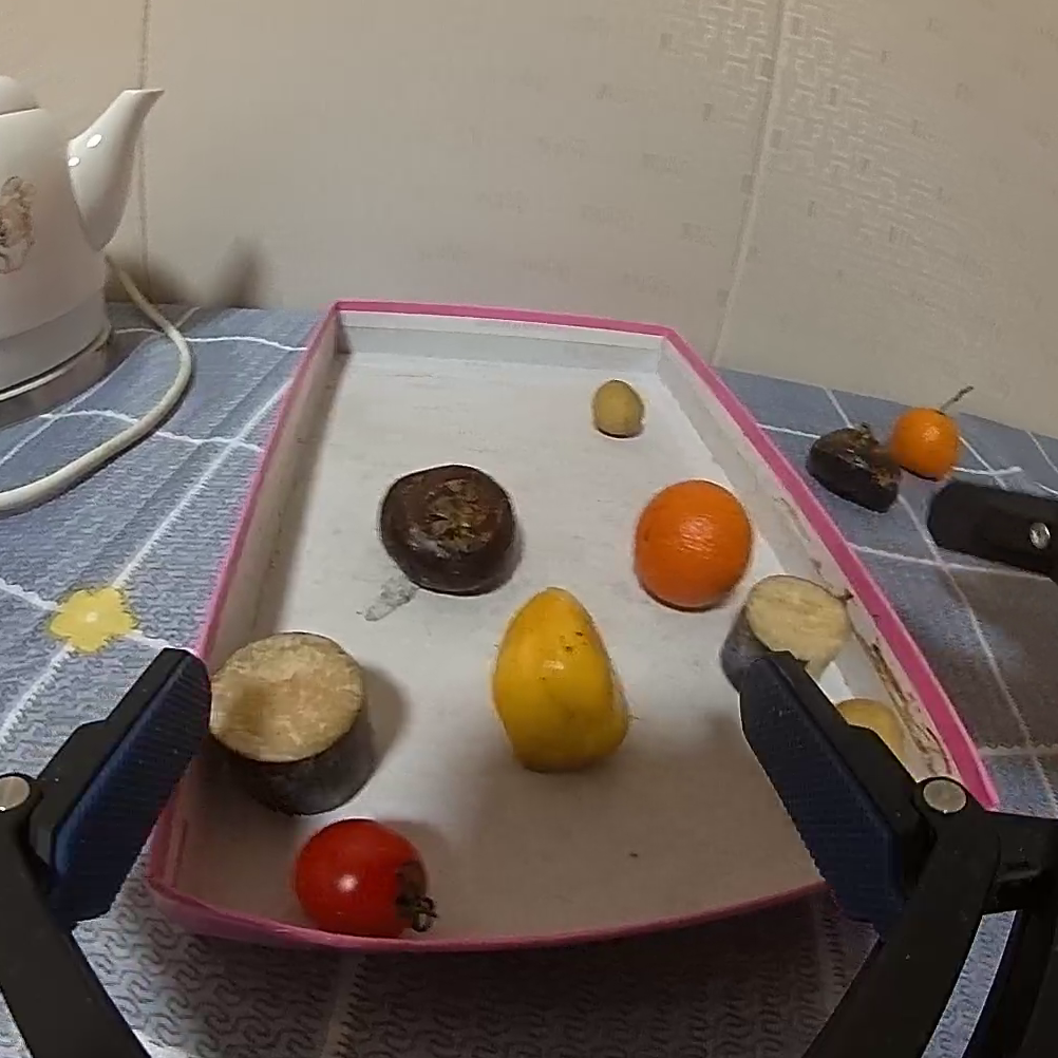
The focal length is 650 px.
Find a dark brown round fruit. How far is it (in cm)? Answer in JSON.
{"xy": [447, 522], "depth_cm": 19.2}
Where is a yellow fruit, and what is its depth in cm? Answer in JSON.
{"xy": [559, 698], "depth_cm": 13.9}
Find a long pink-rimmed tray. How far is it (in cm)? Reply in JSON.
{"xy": [676, 831], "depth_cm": 13.1}
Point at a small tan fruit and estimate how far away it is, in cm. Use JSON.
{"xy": [617, 408], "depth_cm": 28.2}
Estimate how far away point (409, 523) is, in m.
0.192
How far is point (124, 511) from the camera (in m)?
0.210
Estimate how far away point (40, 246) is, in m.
0.236
